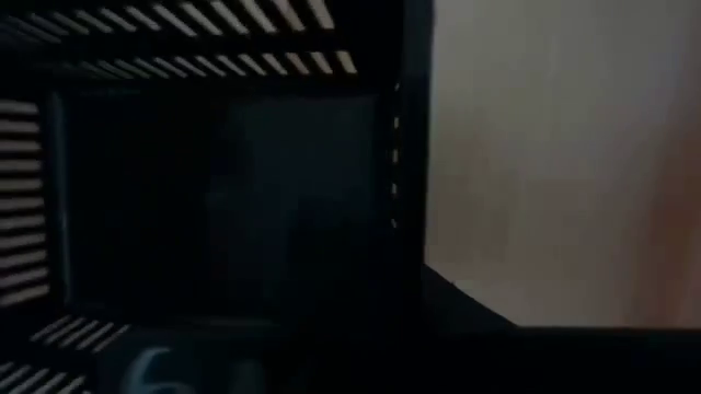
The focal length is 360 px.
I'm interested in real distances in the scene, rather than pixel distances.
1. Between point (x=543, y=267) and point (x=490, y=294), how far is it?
Somewhere around 0.02 m.
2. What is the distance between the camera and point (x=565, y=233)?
0.13 m from the camera.
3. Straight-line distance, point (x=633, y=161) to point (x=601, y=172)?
My estimate is 0.01 m.
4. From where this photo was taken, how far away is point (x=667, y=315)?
Estimated at 0.13 m.
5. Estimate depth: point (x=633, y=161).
0.12 m, roughly.
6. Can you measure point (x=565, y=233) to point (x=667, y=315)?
Roughly 0.05 m.
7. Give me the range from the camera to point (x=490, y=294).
Its depth is about 0.13 m.
